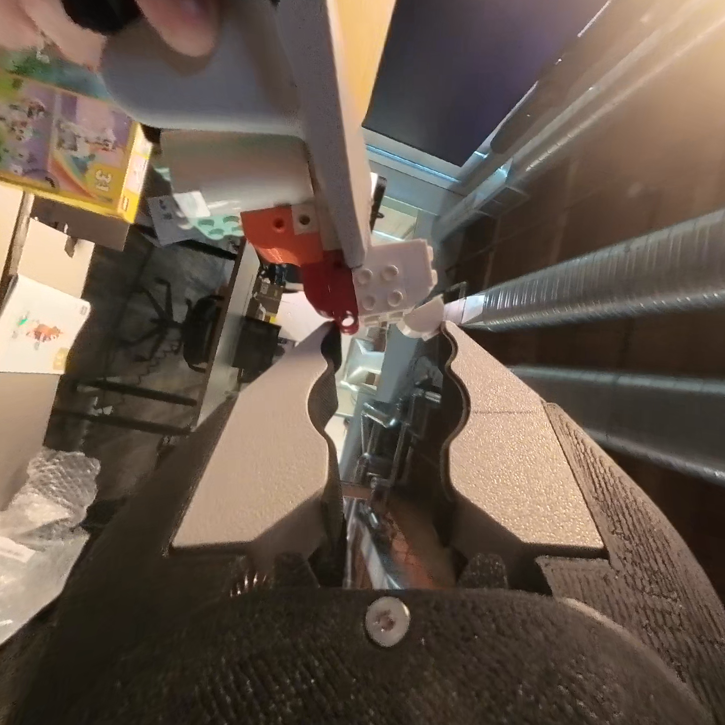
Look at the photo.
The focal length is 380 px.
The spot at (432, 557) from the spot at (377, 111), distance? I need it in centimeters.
371.5 cm
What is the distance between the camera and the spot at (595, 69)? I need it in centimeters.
247.2 cm
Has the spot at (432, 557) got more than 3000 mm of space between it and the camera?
Yep
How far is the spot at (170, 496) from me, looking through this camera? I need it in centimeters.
7.5 cm
